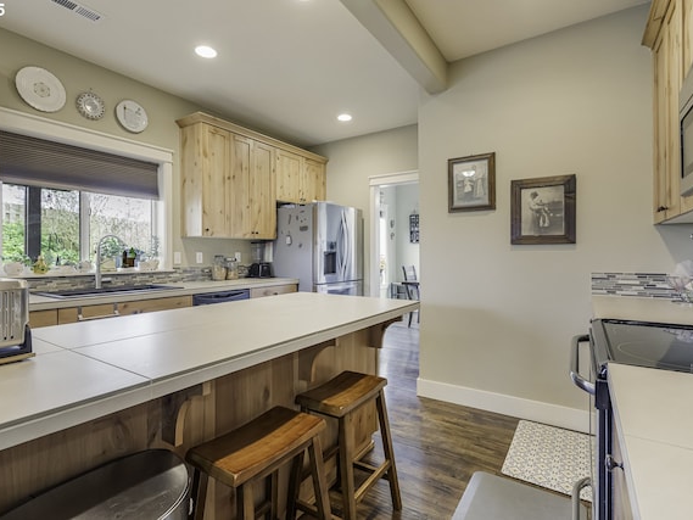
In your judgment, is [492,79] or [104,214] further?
[104,214]

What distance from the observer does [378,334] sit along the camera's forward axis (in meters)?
2.15

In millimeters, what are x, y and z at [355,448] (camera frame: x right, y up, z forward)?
(46, -1062, 2046)

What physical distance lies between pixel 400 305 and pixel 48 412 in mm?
1557

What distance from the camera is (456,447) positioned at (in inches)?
88.1

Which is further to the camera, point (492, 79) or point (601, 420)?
point (492, 79)

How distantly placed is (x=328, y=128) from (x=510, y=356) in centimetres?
334

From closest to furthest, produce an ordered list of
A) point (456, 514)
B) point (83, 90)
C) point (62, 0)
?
point (456, 514)
point (62, 0)
point (83, 90)

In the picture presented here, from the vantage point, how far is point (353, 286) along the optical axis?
15.5ft

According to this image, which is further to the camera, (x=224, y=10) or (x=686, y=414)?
(x=224, y=10)

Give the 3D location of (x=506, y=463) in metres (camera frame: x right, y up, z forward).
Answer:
(0.90, -1.15, 2.08)

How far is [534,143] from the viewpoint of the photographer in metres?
2.59

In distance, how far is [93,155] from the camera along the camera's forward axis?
10.0 feet

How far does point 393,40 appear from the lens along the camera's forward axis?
2.18 metres

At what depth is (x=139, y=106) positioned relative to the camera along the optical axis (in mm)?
3257

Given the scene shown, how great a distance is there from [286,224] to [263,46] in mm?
2035

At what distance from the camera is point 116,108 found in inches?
122

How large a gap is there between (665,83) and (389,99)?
230 cm

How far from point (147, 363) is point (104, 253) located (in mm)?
2789

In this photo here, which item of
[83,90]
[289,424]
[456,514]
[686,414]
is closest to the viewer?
[686,414]

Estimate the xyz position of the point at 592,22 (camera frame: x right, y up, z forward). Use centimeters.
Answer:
(160, 155, 241)

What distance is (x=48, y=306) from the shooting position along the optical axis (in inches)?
87.0

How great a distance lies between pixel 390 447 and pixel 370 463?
40cm
